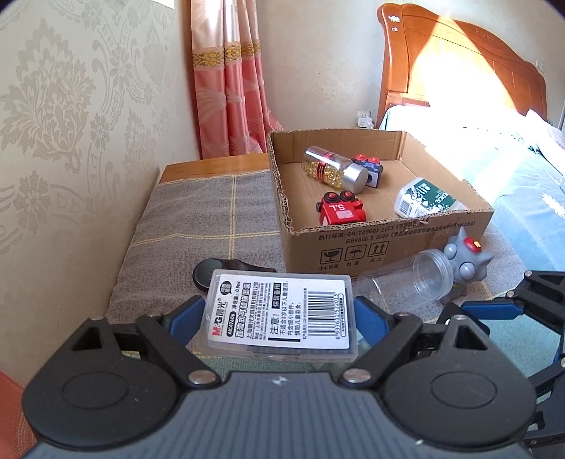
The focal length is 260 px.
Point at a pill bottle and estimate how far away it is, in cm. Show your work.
Position in the image: (336, 171)
Endpoints: (303, 156), (365, 184)
Apparent size = √((365 - 303)² + (184 - 156)²) = 68 px
Actual size ≈ 9.9 cm
Distance = focal length · actual size / apparent size = 260 · 9.9 / 68 = 37.9 cm
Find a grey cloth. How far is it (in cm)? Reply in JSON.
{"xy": [193, 220], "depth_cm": 34.4}
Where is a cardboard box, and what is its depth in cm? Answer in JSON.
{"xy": [352, 249], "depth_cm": 23.8}
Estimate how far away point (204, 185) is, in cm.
40.4
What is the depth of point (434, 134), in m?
0.917
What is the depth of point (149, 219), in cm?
35.3
